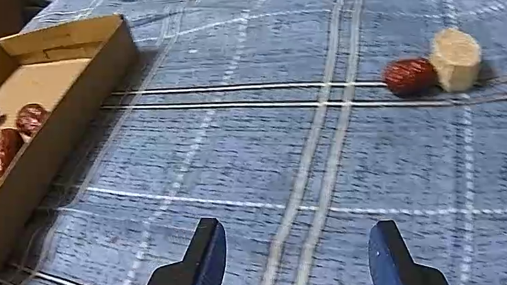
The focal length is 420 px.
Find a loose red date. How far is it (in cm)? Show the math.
Pixel: (410, 77)
Endpoints: (382, 80), (436, 74)
Span in the image = √((436 − 382)² + (80 − 74)²) = 54 px
Real span ≈ 3.1 cm
Distance from the camera = focal length × real span / span in the image = 420 × 3.1 / 54 = 24.1 cm
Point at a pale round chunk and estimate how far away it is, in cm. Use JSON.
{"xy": [456, 59], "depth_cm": 21.9}
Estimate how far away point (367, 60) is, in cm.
26.1
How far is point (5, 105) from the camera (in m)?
0.34
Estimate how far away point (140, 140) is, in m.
0.26
